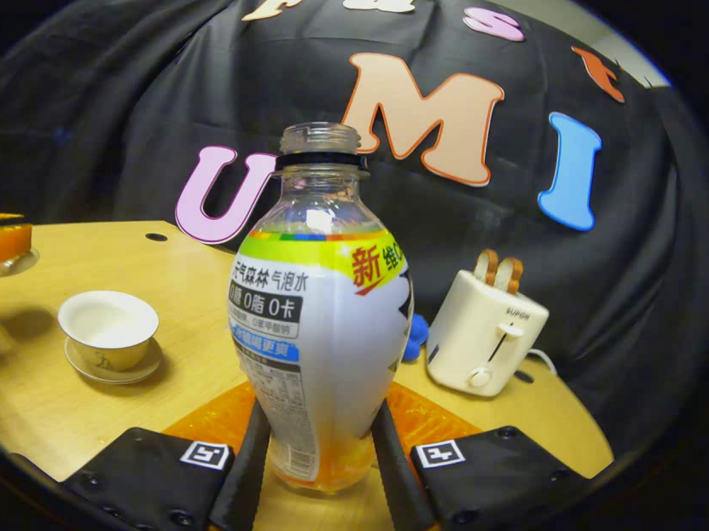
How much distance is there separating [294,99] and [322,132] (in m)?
0.72

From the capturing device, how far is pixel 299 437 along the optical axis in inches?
3.50

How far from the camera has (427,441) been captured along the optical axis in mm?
82

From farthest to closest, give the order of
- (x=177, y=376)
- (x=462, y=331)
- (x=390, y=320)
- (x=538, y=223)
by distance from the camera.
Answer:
(x=538, y=223)
(x=462, y=331)
(x=177, y=376)
(x=390, y=320)

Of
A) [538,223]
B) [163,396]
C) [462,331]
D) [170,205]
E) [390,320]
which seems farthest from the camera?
[170,205]

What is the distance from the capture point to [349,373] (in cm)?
7.4

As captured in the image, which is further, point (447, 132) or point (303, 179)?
point (447, 132)

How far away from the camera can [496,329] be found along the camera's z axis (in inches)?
12.64

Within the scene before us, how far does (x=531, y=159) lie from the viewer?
1.617ft

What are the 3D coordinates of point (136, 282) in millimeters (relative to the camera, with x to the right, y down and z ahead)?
(-367, 37, 355)

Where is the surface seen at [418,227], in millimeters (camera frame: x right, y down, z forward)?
(144, -94, 596)

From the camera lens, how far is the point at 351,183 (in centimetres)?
8.7

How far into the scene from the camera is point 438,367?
14.16 inches

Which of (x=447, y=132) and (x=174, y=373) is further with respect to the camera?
(x=447, y=132)

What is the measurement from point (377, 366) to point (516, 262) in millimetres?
421

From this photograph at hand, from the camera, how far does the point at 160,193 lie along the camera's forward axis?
740mm

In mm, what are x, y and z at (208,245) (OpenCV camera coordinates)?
(-409, -64, 690)

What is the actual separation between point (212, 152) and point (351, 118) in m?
0.44

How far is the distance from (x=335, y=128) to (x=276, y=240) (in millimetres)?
47

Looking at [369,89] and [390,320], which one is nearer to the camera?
[390,320]

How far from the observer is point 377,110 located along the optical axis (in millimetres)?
566

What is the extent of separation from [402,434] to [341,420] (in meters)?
0.03

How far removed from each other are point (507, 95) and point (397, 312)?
735 mm
